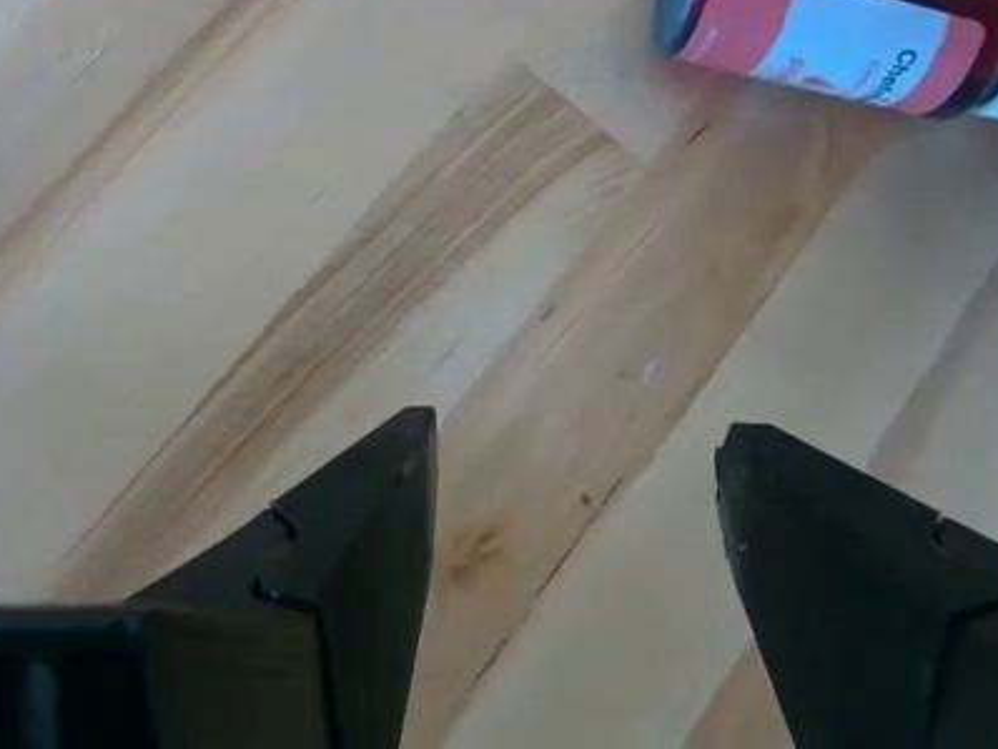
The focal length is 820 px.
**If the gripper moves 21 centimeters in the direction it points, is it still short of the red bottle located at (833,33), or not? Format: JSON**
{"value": false}

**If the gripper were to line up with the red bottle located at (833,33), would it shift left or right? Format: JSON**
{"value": "right"}

